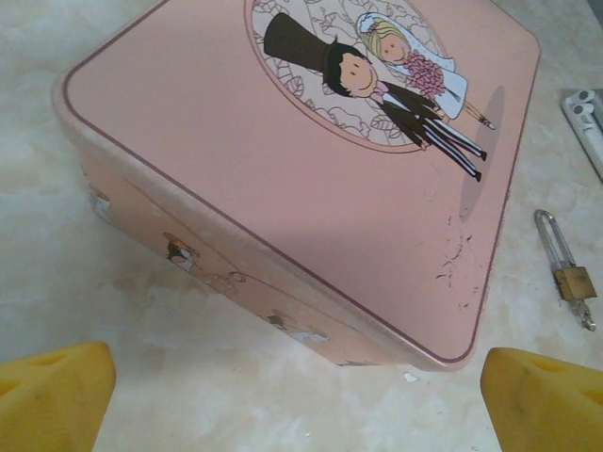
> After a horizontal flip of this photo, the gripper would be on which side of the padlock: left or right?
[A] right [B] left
[A] right
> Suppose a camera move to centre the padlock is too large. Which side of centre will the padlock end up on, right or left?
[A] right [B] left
[B] left
